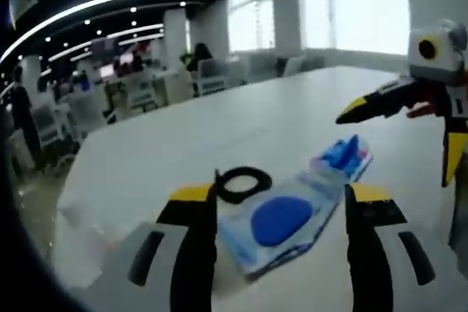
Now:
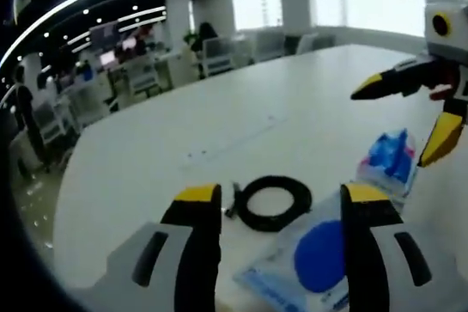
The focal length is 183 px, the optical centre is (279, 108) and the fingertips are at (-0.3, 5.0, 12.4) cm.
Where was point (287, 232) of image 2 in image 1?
[246, 203]
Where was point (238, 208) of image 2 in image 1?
[219, 191]
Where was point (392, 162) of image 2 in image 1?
[339, 159]
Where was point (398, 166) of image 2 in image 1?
[347, 163]
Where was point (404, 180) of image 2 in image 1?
[351, 173]
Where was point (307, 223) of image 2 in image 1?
[264, 197]
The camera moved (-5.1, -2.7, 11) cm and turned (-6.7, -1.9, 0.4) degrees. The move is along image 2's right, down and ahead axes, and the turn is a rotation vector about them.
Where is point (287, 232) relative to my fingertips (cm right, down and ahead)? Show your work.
Same point in image 1: (246, 203)
Lens distortion: too large to triangulate
Depth by eye ≈ 19.1 cm
Right of the camera ≈ 0.9 cm
Down from the camera ≈ 15.5 cm
From the fingertips = (right, down, depth) - fingertips = (0.9, 15.5, 19.1) - (-0.3, 5.0, 12.4) = (1.2, 10.5, 6.7) cm
Between the fingers? no
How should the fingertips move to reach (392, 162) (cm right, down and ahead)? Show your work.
Same point in image 1: (339, 159)
Lens distortion: too large to triangulate
Depth by eye ≈ 25.7 cm
Right of the camera ≈ 19.2 cm
Down from the camera ≈ 9.2 cm
From the fingertips = (right, down, depth) - fingertips = (19.2, 9.2, 25.7) - (-0.3, 5.0, 12.4) = (19.5, 4.2, 13.3) cm
Between the fingers? no
